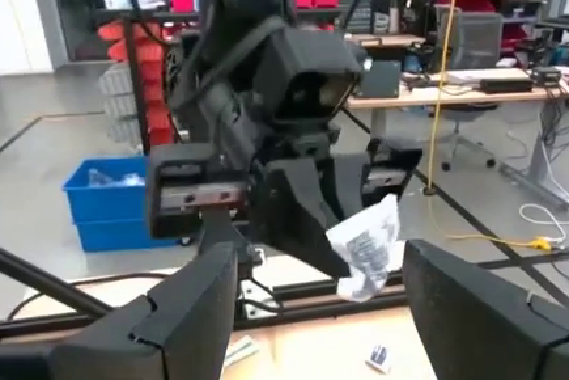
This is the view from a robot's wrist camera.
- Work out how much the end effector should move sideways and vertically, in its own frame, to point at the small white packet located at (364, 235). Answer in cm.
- 3 centimetres right, then 4 centimetres down
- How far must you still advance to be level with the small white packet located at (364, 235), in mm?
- 82 millimetres
